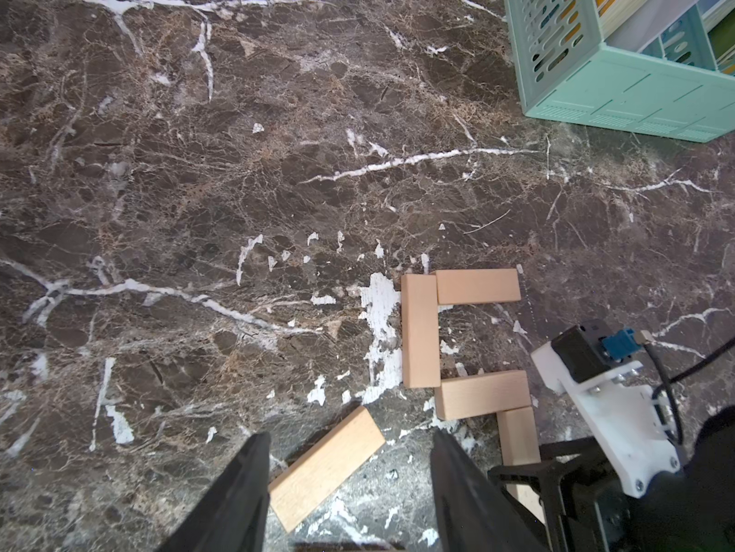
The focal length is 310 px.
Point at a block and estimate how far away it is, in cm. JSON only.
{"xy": [336, 457], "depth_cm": 22.7}
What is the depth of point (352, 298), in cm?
26.4
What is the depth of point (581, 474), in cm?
19.8
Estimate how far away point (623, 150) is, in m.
0.389
